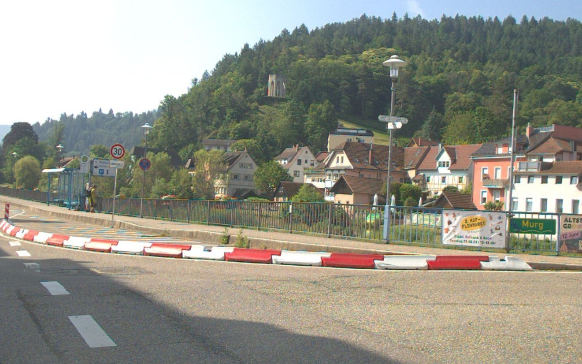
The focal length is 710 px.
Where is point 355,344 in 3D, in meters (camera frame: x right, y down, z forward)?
(0.60, 1.45, 6.71)

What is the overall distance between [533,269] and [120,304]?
8413 millimetres

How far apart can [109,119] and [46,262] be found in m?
15.3

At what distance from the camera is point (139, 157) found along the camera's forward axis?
3380 centimetres

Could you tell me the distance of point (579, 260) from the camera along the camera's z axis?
14416 mm

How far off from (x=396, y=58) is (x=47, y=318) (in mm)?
11938

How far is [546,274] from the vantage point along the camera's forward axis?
12.9 m

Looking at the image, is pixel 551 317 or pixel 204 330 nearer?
pixel 204 330

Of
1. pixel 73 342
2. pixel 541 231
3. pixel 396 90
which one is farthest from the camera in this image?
pixel 396 90

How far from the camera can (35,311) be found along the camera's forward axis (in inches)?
306

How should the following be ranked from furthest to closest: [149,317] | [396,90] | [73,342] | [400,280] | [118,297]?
[396,90], [400,280], [118,297], [149,317], [73,342]

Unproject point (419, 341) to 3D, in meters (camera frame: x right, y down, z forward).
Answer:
(1.22, 1.45, 6.87)

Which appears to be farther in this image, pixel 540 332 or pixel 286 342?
pixel 540 332

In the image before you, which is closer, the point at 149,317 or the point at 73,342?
the point at 73,342

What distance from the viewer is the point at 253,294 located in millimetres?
9462

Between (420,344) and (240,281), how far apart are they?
4610 millimetres

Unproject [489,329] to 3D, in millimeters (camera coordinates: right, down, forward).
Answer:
(2064, 1462, 7547)

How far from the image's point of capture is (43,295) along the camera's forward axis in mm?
8871

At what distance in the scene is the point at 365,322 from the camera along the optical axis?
763 centimetres

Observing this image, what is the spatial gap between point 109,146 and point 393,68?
46.1 feet

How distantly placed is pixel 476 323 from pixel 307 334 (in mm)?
1938

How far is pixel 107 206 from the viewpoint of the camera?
39.9m

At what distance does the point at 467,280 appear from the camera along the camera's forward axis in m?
11.7
